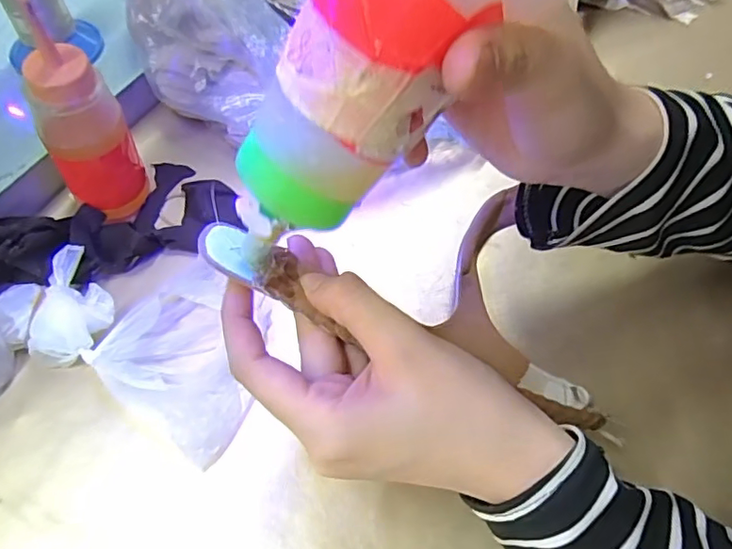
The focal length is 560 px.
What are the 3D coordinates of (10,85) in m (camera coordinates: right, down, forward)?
(-0.260, -0.139, 0.400)

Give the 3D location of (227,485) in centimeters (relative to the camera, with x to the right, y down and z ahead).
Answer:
(-7.4, 11.3, 29.2)

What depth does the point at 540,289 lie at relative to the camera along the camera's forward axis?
1.204 ft

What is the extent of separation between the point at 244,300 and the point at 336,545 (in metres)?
0.15

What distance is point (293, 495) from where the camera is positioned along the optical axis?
0.950 feet

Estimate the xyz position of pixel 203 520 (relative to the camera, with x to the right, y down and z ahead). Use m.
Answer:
(-0.085, 0.128, 0.283)

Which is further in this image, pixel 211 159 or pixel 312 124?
pixel 211 159

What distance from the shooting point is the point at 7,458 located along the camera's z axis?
0.29m

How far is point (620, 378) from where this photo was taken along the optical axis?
1.108 feet

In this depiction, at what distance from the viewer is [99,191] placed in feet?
1.15

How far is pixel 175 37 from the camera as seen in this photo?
39.8cm

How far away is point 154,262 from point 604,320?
0.29 metres

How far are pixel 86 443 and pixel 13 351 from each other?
7.1cm

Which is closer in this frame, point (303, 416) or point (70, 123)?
point (303, 416)

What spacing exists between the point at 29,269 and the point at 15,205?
6.1 cm

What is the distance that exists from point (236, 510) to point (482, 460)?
147 millimetres

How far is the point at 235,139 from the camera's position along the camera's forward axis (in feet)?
1.34

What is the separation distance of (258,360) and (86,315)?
16.0 centimetres

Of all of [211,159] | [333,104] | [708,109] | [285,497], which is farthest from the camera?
[211,159]

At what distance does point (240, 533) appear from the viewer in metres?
0.28

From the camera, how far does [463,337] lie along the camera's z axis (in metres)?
0.31

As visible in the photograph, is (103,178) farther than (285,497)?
Yes

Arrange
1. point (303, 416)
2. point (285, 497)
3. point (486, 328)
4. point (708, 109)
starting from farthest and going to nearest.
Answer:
point (486, 328) → point (285, 497) → point (708, 109) → point (303, 416)
